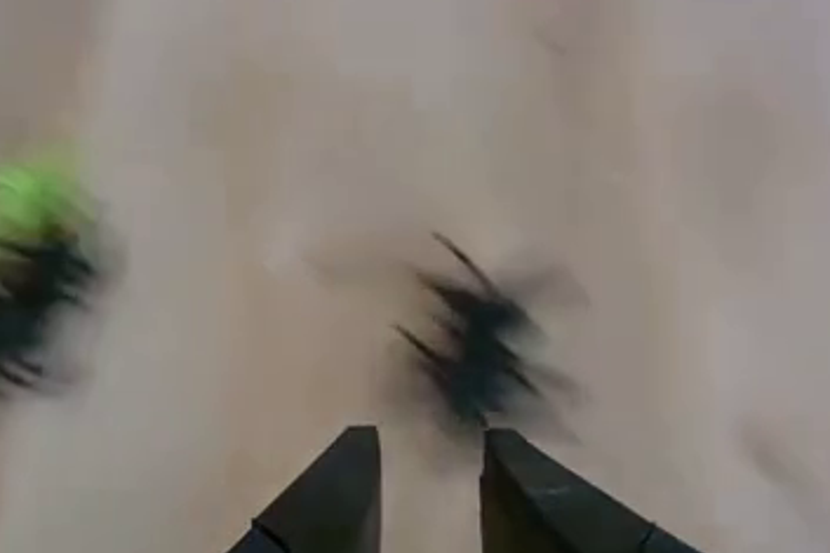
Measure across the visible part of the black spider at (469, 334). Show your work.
Actual span ≈ 3.1 cm
Opposite edges: (437, 276), (512, 409)
Span in the image = √((512 - 437)² + (409 - 276)²) = 153 px
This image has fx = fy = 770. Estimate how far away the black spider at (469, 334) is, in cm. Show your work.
Depth = focal length · actual span / span in the image = 770 · 3.1 / 153 = 15.6 cm
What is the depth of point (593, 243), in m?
0.158
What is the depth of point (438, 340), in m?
0.151
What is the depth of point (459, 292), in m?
0.155
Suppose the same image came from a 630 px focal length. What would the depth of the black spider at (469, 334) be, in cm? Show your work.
Depth = focal length · actual span / span in the image = 630 · 3.1 / 153 = 12.8 cm
